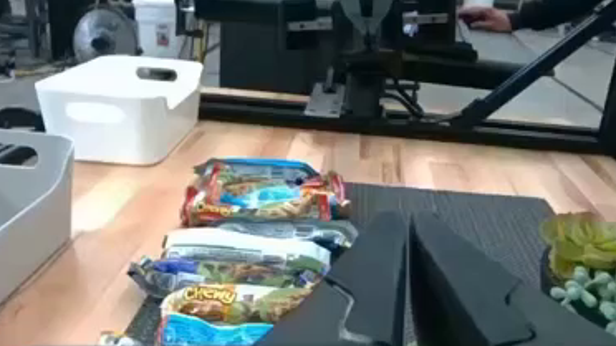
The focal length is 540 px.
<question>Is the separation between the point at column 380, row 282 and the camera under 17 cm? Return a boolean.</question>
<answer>true</answer>
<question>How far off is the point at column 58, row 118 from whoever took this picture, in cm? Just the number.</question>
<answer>58.3</answer>
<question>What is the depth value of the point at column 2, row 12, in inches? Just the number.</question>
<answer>152.2</answer>
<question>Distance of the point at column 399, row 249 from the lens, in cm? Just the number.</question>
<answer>8.5</answer>
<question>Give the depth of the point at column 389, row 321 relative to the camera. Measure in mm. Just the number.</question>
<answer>64</answer>
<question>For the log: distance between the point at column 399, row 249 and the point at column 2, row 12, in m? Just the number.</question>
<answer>4.489</answer>
